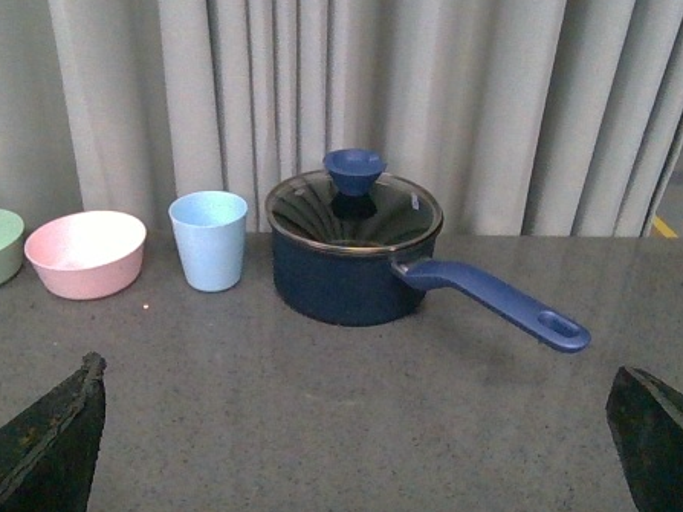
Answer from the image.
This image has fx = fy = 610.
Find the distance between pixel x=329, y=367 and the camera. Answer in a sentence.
Looking through the camera, pixel x=329, y=367 is about 52 cm away.

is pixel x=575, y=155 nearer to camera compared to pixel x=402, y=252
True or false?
false

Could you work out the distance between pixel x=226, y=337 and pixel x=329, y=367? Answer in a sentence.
The 3D distance between pixel x=226, y=337 and pixel x=329, y=367 comes to 10 cm.

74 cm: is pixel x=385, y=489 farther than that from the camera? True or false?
false

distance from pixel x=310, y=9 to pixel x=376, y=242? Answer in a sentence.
A straight line from pixel x=310, y=9 to pixel x=376, y=242 would be 24 cm long.

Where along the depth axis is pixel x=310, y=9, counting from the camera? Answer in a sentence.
The estimated depth of pixel x=310, y=9 from the camera is 58 cm.

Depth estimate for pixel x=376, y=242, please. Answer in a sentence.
The camera's distance to pixel x=376, y=242 comes out to 54 cm.

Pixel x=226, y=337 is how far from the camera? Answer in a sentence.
In camera coordinates, pixel x=226, y=337 has a depth of 55 cm.

